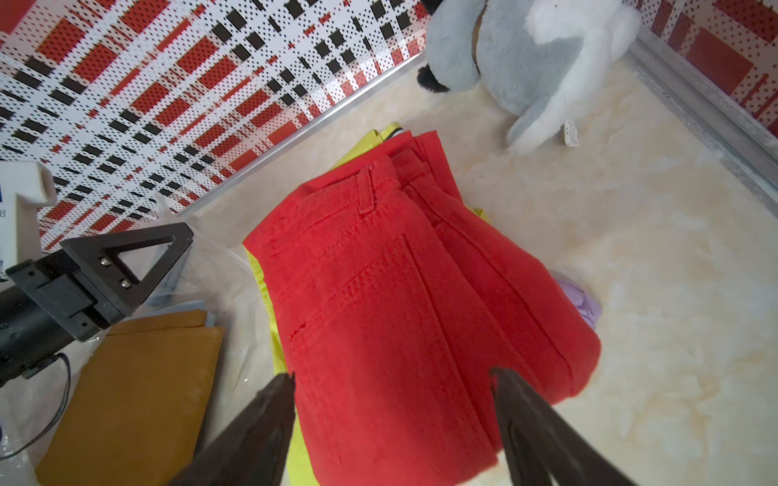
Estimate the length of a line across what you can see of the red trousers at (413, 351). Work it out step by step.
Real size: about 25.2 cm
Edge pixels: (294, 191), (495, 460)
Size in the image = sqrt((495 - 294)^2 + (460 - 191)^2) = 336 px
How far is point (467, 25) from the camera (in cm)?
31.8
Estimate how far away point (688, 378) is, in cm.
21.5
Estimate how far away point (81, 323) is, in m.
0.208
